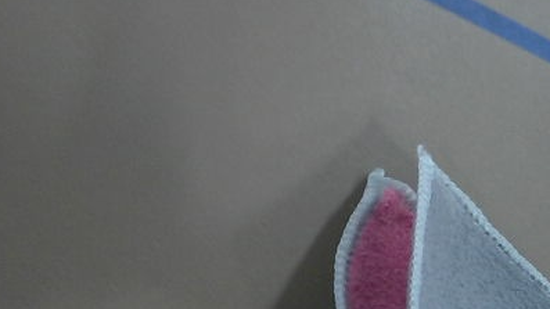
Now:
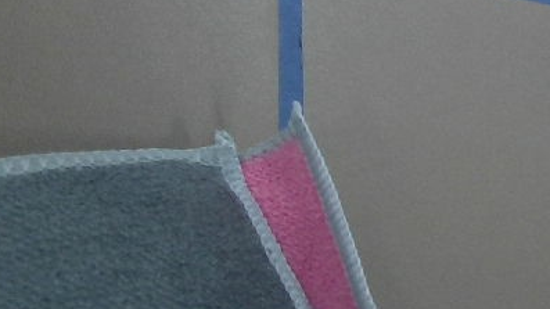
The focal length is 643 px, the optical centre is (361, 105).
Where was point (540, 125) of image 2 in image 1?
out of view
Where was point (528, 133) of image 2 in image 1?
out of view
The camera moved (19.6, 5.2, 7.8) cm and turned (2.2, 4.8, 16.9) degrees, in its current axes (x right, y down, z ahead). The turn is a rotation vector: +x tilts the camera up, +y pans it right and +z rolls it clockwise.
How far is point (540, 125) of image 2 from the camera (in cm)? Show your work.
Match in image 1: out of view, so can't triangulate
Estimated depth: about 29.9 cm
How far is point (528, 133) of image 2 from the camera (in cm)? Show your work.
Match in image 1: out of view, so can't triangulate
Estimated depth: about 29.4 cm
